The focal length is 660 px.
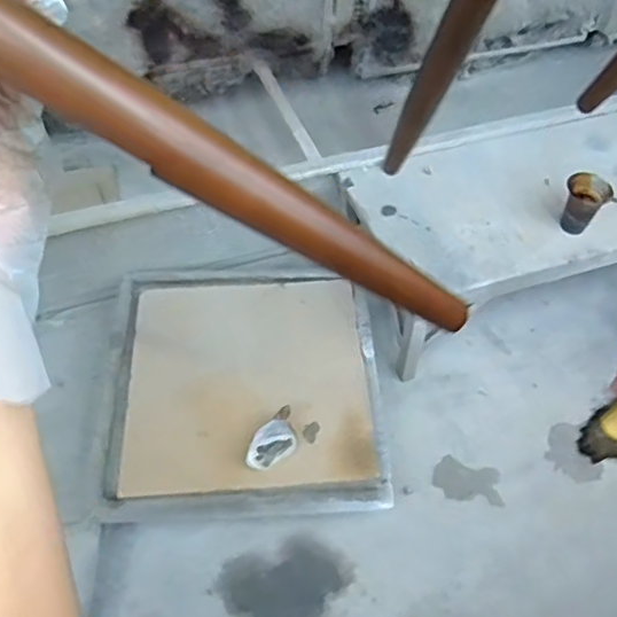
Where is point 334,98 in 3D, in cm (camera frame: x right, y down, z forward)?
(9.9, -79.3, 243.5)

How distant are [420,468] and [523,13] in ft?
5.350

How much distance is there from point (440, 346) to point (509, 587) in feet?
2.056

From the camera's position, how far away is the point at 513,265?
1.529 meters

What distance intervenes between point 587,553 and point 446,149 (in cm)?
108.2

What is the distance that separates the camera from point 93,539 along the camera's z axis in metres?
1.467

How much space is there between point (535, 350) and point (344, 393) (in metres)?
0.568

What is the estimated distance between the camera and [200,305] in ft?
5.518

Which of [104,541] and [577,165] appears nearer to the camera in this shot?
[104,541]

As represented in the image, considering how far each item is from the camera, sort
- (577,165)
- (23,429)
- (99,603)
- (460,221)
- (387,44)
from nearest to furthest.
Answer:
(23,429) → (99,603) → (460,221) → (577,165) → (387,44)

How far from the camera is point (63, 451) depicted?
4.916 ft

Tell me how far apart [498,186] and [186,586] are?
1.236 metres

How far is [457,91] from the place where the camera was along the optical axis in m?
2.561

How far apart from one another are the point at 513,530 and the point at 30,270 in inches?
58.99

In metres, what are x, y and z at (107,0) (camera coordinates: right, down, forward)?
(-0.530, -0.816, 1.726)

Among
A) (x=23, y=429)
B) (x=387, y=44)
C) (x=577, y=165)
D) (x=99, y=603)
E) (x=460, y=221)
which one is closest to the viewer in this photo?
(x=23, y=429)

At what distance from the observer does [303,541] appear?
1.553 meters

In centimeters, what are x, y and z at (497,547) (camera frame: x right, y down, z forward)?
(43.5, 54.5, 153.7)

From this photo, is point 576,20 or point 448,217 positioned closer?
point 448,217

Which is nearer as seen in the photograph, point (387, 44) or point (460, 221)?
point (460, 221)

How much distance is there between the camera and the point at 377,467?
1.508 metres

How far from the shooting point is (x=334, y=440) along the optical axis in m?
1.578

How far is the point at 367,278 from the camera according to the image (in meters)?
0.393
